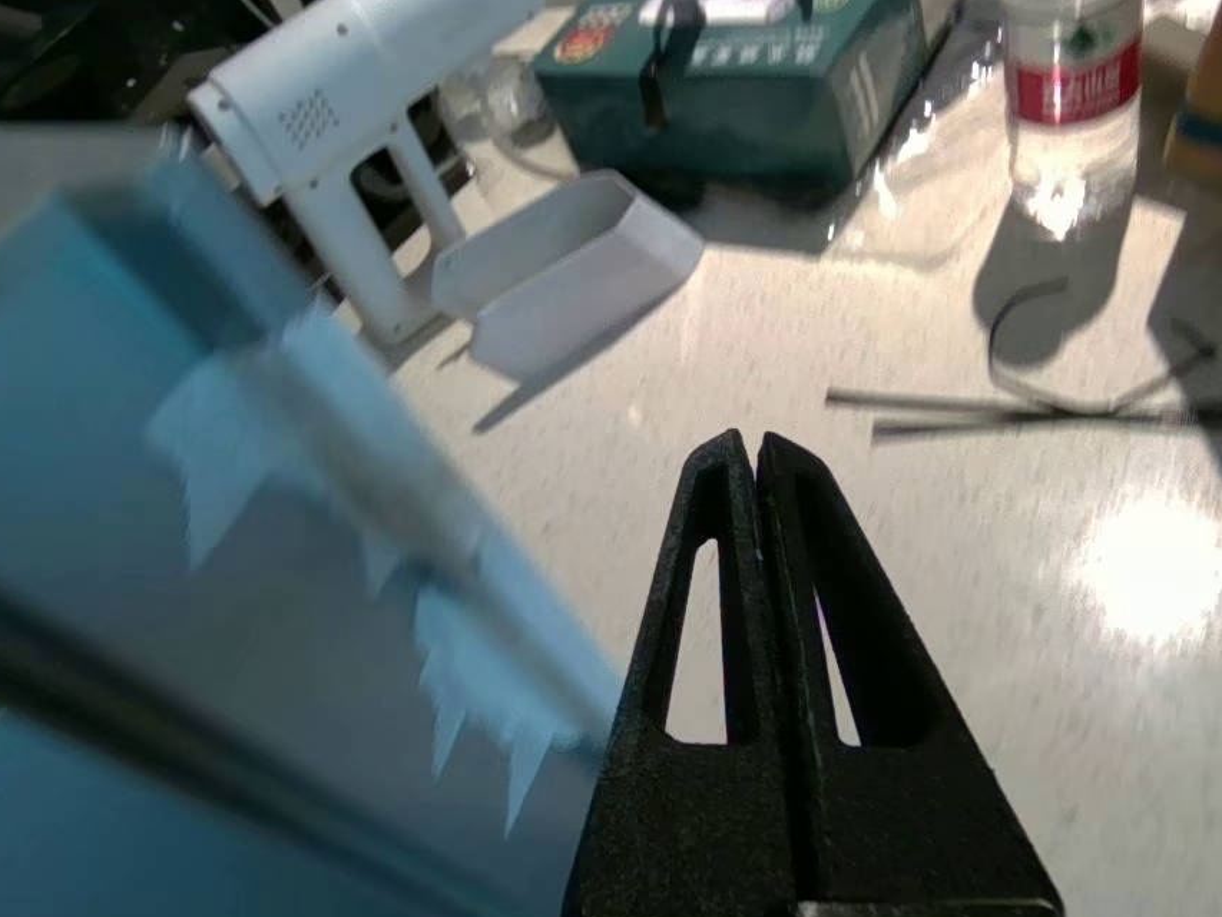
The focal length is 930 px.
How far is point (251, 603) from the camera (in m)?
0.155
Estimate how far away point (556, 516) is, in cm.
51.2
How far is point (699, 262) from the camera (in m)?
0.617
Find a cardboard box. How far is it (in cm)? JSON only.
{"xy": [782, 86], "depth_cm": 57.6}
